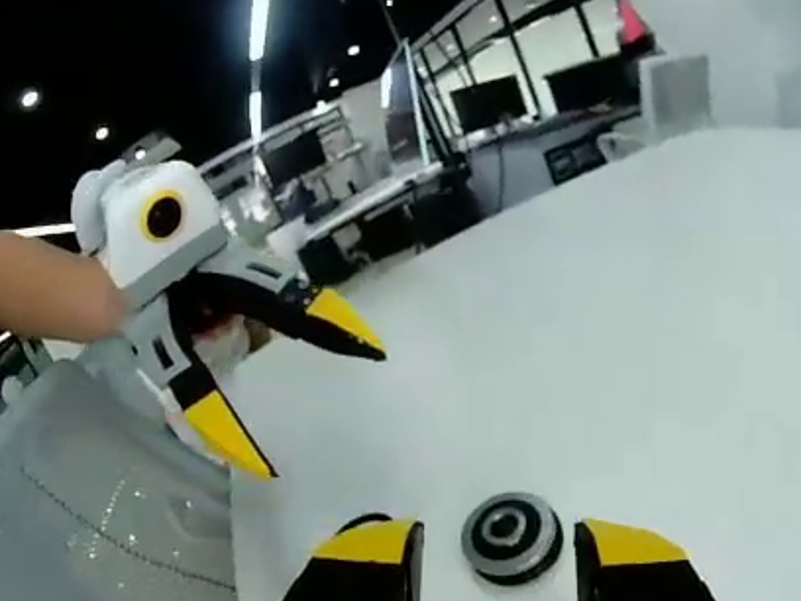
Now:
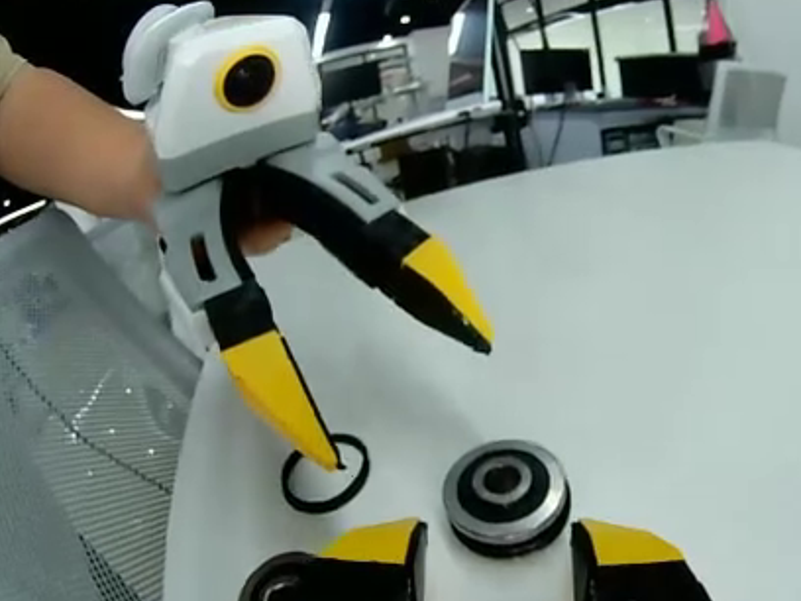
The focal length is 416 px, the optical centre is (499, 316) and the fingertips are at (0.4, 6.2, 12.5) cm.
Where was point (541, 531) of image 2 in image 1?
[542, 557]
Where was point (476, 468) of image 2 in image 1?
[483, 520]
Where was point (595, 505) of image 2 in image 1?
[592, 510]
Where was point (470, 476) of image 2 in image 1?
[480, 527]
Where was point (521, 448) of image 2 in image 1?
[516, 498]
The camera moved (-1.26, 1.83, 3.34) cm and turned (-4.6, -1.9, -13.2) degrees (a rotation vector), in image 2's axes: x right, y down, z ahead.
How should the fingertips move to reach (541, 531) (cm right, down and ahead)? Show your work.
Same point in image 1: (542, 557)
Lens distortion: too large to triangulate
Depth by eye ~ 11.9 cm
Right of the camera ~ 1.3 cm
Down from the camera ~ 6.8 cm
Offset = (right, down, depth) - fingertips = (1.3, 6.8, 11.9) - (0.4, 6.2, 12.5) = (0.9, 0.6, -0.6) cm
Between the fingers? yes
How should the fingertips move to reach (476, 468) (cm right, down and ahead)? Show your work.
Same point in image 1: (483, 520)
Lens distortion: too large to triangulate
Depth by eye ~ 13.9 cm
Right of the camera ~ -0.8 cm
Down from the camera ~ 5.3 cm
Offset = (right, down, depth) - fingertips = (-0.8, 5.3, 13.9) - (0.4, 6.2, 12.5) = (-1.2, -0.9, 1.4) cm
Between the fingers? maybe
